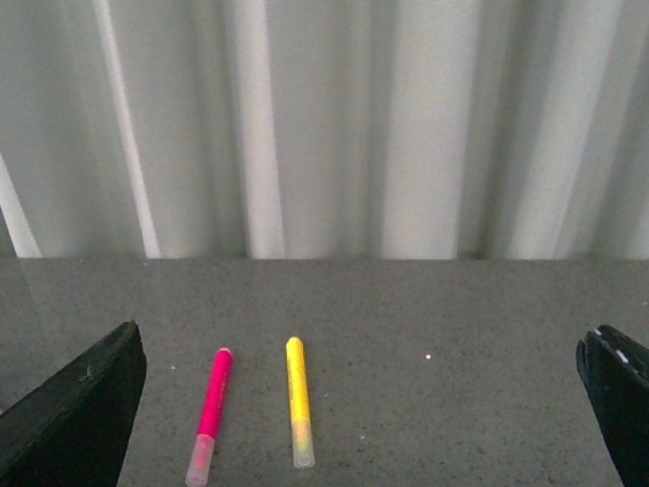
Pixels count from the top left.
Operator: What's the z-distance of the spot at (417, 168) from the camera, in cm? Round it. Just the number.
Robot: 60
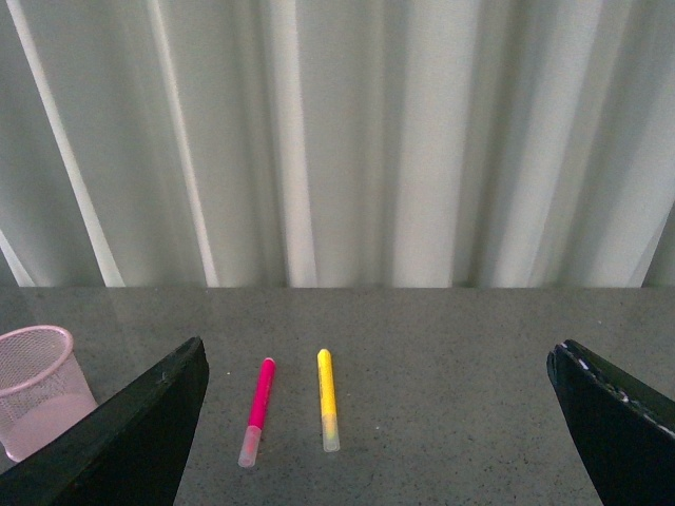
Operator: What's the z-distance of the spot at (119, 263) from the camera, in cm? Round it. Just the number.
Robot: 65
